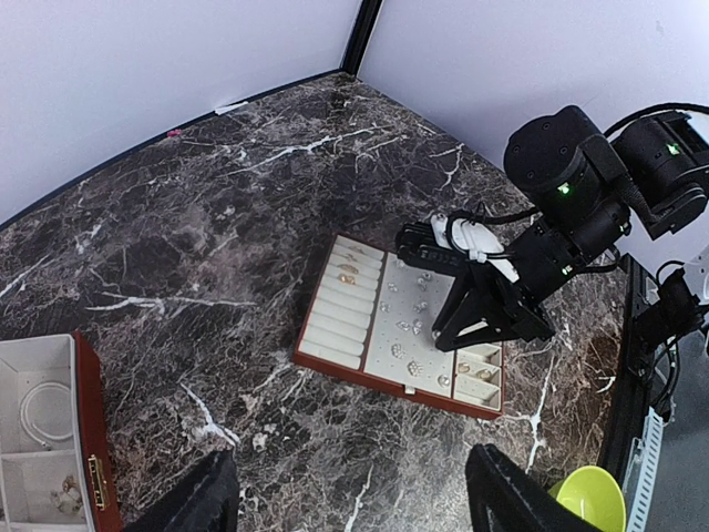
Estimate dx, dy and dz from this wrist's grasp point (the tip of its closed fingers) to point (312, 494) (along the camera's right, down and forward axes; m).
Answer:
(-0.029, 0.130, 0.179)

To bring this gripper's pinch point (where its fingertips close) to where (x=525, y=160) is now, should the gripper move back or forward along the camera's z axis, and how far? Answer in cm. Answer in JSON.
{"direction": "forward", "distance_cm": 13.2}

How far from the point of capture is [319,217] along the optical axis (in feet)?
1.493

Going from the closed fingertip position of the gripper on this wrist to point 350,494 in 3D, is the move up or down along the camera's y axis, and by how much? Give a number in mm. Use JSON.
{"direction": "down", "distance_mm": 134}

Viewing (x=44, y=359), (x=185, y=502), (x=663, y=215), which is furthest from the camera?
(x=44, y=359)

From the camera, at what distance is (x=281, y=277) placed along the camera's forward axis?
0.390m

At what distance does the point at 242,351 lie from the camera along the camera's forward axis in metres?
0.331

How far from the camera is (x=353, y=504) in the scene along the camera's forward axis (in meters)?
0.274

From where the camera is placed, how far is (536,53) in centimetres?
55.1

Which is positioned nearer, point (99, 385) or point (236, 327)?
point (99, 385)

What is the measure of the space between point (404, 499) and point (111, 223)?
1.341 feet

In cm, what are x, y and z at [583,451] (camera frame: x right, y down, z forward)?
(28.0, 21.5, 35.0)

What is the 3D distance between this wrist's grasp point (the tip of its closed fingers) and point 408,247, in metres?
0.202

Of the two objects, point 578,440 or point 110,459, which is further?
point 578,440

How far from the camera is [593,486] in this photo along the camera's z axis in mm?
291

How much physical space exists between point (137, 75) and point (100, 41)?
0.268 ft

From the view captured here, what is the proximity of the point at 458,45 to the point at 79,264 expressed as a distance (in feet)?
2.369

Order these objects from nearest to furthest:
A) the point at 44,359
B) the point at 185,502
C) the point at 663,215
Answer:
the point at 185,502 → the point at 663,215 → the point at 44,359

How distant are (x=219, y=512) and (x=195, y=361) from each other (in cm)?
25.7

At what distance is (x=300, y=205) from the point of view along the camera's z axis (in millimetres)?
458

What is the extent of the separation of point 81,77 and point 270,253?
31.6 cm

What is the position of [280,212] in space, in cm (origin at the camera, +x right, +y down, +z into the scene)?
(-7.6, -6.6, 44.2)

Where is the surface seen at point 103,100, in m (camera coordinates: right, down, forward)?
(-0.303, -0.210, 0.379)

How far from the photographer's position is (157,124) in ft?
1.584

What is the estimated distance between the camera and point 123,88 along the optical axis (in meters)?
0.393

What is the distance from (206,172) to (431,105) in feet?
1.681

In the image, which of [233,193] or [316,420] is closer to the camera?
[316,420]
